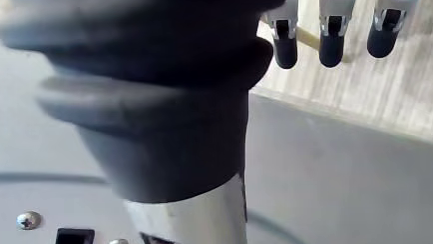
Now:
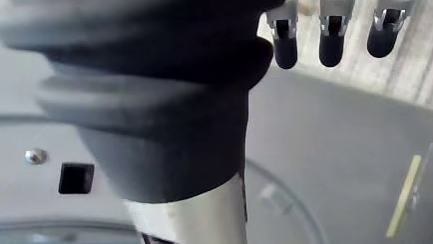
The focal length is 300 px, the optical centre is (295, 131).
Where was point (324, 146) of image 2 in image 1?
[370, 207]
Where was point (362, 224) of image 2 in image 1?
out of view
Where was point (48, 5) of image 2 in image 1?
on the gripper
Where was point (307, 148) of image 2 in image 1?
[349, 210]
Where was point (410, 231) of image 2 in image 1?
out of view
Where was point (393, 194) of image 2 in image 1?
out of view
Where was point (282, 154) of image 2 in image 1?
[318, 217]
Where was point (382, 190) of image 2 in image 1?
out of view
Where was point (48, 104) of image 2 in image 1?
on the gripper
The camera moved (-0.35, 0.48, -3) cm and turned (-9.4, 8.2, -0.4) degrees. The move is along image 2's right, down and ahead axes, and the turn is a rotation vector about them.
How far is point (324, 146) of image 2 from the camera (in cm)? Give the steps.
Same point in image 1: (370, 207)
Lens distortion: small
Without the rotation = (370, 207) rotated by (9.4, -8.2, 0.4) degrees = (324, 155)
Shift in y = 155 - 146 = 9 px, too small to triangulate
Depth: about 23.2 cm
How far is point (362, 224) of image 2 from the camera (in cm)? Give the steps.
Same point in image 1: out of view, so can't triangulate
Depth: about 28.9 cm
